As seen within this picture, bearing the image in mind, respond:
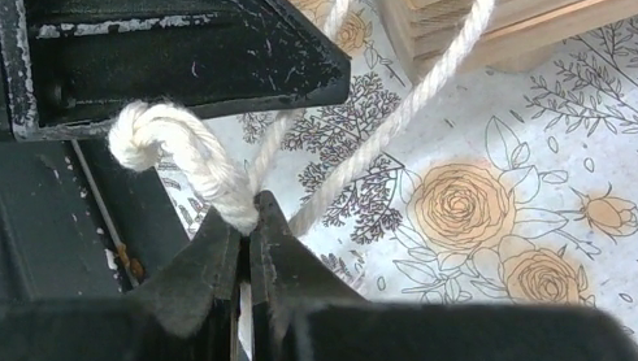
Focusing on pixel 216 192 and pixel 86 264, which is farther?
pixel 86 264

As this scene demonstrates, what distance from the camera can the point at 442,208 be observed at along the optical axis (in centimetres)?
24.6

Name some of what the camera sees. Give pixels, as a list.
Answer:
- knotted string (152, 135)

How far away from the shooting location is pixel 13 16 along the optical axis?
0.102m

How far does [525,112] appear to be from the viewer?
10.06 inches

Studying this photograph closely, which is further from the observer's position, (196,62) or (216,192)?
(196,62)

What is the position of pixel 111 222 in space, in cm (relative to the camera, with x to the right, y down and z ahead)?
(-10.2, 2.1, 26.8)

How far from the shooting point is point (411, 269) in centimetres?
23.8

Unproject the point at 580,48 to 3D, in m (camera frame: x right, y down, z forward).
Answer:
(0.116, -0.060, 0.263)

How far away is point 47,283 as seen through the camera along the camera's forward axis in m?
0.256

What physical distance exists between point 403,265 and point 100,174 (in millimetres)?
156

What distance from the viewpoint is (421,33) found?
0.147m

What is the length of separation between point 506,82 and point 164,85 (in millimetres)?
180

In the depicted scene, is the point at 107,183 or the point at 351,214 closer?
the point at 351,214

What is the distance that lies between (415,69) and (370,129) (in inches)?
3.87

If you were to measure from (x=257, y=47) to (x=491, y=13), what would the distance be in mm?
63

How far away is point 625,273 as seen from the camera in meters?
0.228

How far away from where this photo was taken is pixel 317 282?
8.7cm
